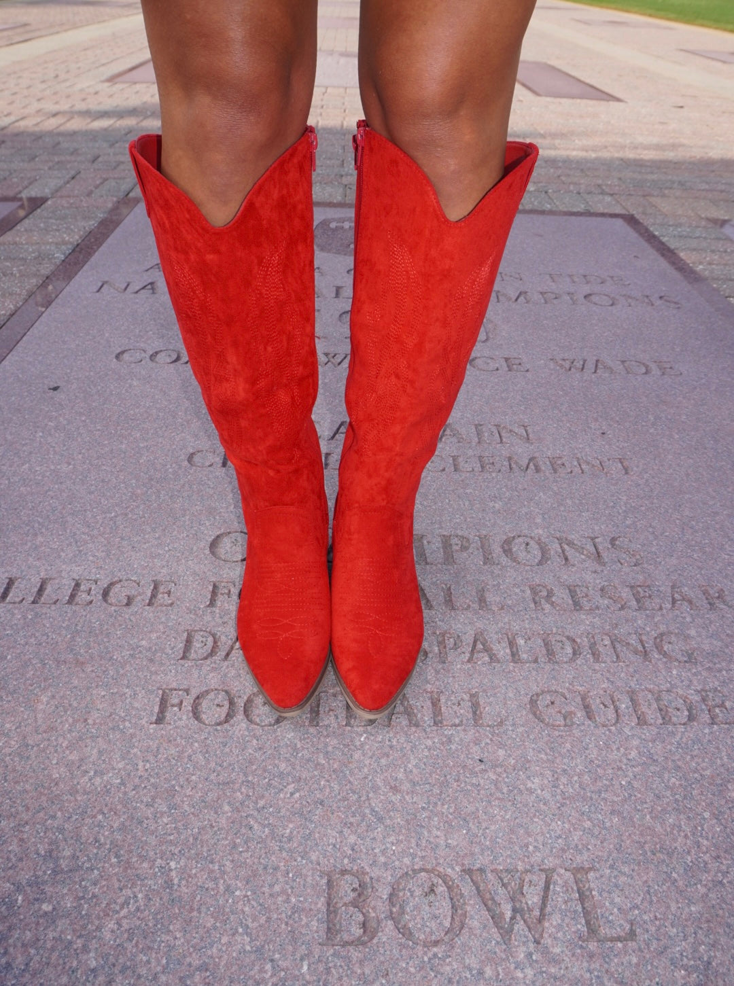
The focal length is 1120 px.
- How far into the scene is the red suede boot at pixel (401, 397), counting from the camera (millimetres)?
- Approx. 826 mm.
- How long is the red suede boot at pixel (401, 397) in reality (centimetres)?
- Approx. 40.0 cm.
